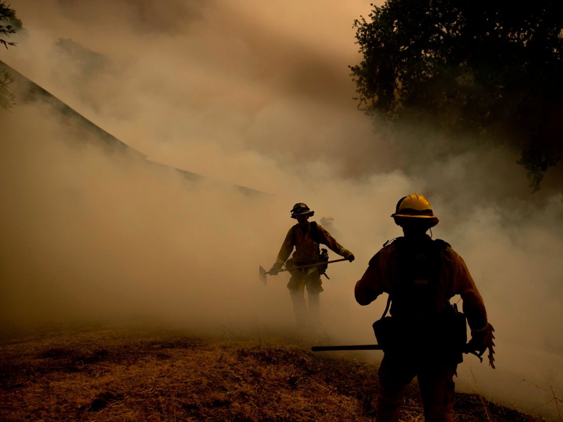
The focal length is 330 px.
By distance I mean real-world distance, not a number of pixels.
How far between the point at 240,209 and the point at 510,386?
385 inches

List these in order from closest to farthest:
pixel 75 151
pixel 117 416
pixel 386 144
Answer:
pixel 117 416 → pixel 75 151 → pixel 386 144

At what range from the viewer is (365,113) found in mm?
16458

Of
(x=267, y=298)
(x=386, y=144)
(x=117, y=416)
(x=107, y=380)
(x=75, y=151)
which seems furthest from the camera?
(x=386, y=144)

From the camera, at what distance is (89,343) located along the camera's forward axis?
4.00 m

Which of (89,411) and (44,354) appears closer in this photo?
(89,411)

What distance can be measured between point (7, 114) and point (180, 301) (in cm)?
725

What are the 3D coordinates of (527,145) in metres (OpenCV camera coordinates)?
(7.95, -2.13, 10.89)

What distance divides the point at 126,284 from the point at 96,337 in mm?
4249

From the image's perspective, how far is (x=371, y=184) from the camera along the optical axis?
16.6m

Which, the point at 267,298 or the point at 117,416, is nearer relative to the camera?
the point at 117,416

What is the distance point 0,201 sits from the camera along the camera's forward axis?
28.2ft

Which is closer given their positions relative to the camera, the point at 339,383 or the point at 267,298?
the point at 339,383

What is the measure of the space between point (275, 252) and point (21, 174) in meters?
7.81

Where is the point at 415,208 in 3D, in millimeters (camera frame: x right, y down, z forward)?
(873, -13, 2166)

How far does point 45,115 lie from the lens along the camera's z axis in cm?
958

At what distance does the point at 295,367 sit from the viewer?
137 inches

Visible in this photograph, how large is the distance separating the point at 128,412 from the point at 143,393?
0.97 feet

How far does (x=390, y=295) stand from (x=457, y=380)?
288 centimetres

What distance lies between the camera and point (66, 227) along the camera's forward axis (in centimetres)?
919

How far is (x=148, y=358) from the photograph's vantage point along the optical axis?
3456 millimetres

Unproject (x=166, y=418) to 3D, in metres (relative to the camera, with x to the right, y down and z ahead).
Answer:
(-0.82, 1.48, 2.30)

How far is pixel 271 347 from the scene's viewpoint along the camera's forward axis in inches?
159
